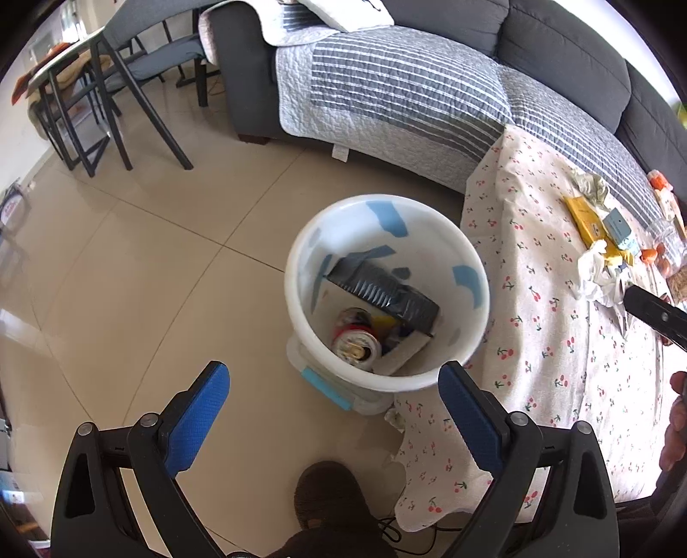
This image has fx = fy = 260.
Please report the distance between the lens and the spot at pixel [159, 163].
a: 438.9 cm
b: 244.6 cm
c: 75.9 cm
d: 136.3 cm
c
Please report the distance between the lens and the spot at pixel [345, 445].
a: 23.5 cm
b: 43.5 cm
b
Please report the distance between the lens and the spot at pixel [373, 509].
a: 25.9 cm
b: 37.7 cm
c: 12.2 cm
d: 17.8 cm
b
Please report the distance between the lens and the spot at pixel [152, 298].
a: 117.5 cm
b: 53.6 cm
b
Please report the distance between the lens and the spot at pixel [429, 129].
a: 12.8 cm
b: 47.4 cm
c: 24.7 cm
b
